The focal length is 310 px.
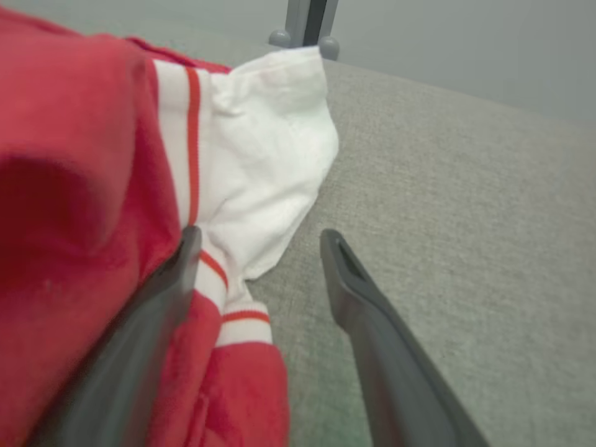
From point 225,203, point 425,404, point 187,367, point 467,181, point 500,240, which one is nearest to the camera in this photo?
point 425,404

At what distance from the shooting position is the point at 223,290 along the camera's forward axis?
101 mm

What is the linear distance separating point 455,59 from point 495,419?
566 mm

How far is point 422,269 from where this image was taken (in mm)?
123

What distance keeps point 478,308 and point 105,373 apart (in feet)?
0.406

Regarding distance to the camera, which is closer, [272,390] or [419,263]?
[272,390]

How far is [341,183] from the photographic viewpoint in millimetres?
146

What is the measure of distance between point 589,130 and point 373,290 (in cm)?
26.8

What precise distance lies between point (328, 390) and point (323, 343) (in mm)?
14

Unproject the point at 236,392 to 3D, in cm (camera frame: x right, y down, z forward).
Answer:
(-1.8, 4.9, 8.2)

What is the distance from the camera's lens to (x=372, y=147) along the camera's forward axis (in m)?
0.169

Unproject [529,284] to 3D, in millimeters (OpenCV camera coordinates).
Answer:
(95, 25, 130)

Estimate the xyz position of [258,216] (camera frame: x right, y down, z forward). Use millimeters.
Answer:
(-16, -3, 116)

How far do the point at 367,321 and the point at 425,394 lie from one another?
0.064 ft

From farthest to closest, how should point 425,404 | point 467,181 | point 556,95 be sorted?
point 556,95, point 467,181, point 425,404

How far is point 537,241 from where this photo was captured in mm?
146

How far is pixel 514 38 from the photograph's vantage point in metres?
0.482

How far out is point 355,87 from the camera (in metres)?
0.215

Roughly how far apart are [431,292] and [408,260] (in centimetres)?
1.5

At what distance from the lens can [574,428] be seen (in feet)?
0.319

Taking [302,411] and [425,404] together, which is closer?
[425,404]

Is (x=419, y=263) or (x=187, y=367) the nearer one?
(x=187, y=367)

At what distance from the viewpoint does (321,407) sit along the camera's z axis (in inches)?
3.42
